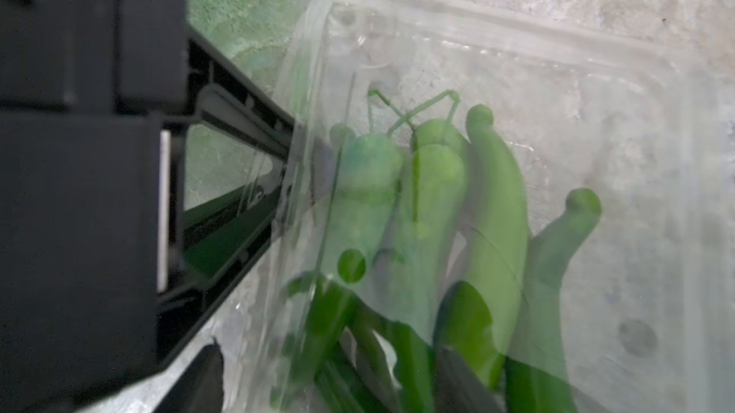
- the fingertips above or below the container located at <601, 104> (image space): below
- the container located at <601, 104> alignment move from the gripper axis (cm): 13.2 to the right / 2.4 up
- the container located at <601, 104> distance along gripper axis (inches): 4.6
